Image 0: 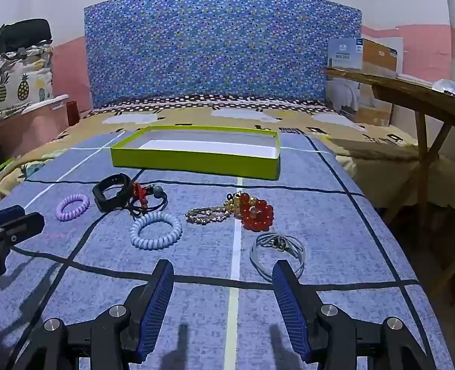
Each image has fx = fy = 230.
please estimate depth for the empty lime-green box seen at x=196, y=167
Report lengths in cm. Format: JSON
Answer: {"estimate_cm": 35}
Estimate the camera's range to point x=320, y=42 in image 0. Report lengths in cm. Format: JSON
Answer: {"estimate_cm": 131}
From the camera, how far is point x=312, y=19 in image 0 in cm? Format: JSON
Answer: {"estimate_cm": 123}
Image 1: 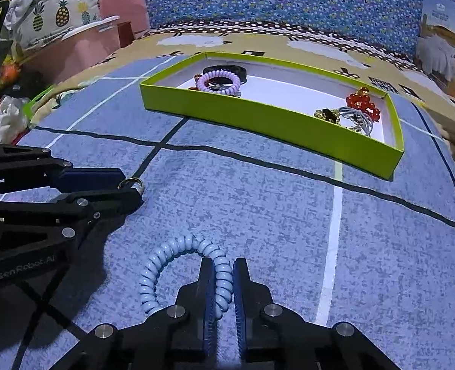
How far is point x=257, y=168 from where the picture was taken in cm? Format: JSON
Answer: {"estimate_cm": 18}
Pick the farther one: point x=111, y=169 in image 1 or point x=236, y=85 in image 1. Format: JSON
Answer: {"estimate": "point x=236, y=85 in image 1"}
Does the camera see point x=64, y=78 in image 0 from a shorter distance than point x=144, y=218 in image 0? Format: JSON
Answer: {"estimate": false}
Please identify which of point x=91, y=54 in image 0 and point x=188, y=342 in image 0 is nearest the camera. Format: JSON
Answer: {"estimate": "point x=188, y=342 in image 0"}
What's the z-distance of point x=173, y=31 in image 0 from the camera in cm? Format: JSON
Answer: {"estimate_cm": 126}
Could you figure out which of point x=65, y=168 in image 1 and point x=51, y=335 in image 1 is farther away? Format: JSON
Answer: {"estimate": "point x=65, y=168 in image 1"}
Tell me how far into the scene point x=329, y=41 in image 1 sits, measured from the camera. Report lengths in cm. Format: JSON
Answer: {"estimate_cm": 94}
